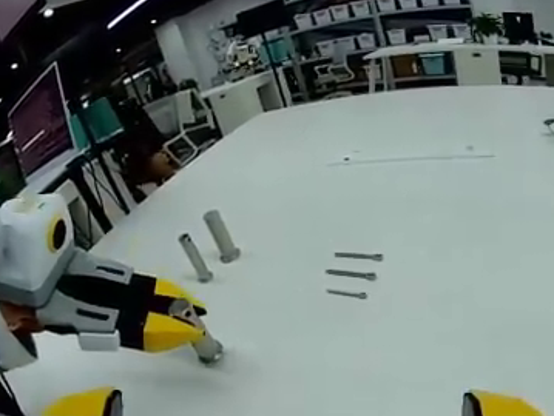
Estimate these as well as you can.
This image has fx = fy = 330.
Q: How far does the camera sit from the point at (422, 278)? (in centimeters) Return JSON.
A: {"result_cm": 27.6}
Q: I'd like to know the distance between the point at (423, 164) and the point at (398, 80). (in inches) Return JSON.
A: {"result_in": 188.5}
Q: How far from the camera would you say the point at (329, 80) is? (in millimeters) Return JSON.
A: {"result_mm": 4769}
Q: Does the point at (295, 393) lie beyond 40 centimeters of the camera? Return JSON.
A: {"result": false}
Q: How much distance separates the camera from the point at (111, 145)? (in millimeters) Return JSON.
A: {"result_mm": 1797}
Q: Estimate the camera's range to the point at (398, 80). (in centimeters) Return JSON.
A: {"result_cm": 454.7}
